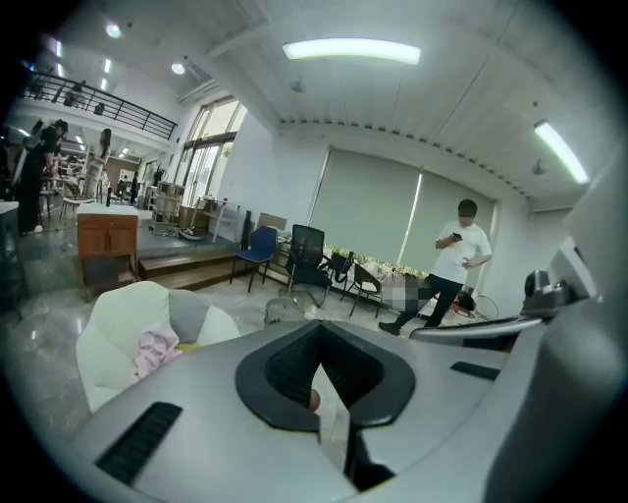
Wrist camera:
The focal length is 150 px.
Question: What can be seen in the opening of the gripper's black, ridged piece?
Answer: A pale, pointed strip

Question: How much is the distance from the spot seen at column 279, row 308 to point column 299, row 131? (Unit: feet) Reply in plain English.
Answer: It comes to 9.6 ft.

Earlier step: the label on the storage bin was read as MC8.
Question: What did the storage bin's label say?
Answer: MC8

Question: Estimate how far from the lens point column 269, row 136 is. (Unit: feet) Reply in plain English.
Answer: Estimated at 8.6 ft.

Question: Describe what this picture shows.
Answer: A wide-angle view from a gripper shows a bright indoor space with assorted chairs, a wooden cabinet, a pink cloth on a pale armchair, and a person in a white top standing near covered windows.

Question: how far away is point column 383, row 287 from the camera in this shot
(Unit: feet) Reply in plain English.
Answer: About 7.4 ft.

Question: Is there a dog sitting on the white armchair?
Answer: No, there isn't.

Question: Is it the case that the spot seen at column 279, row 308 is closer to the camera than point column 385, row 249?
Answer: Yes.

